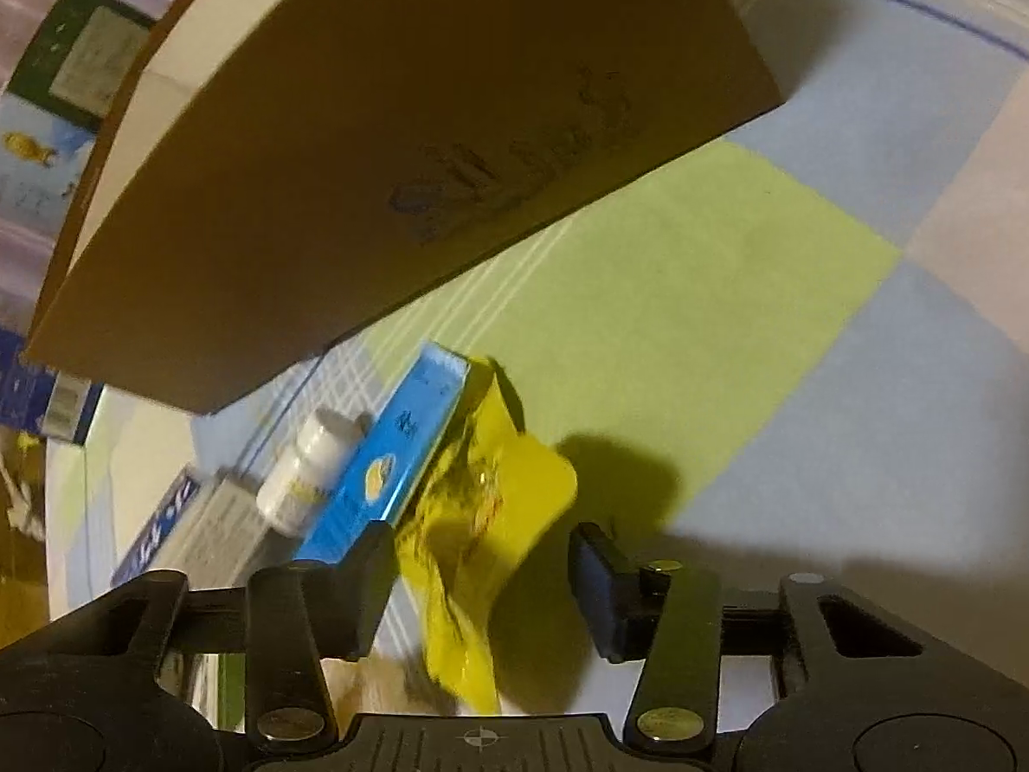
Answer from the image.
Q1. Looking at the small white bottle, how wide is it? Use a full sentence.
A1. A grasp on the small white bottle requires a jaw opening of about 2.5 cm.

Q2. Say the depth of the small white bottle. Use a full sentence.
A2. The distance between the lens and the small white bottle is 23.9 cm.

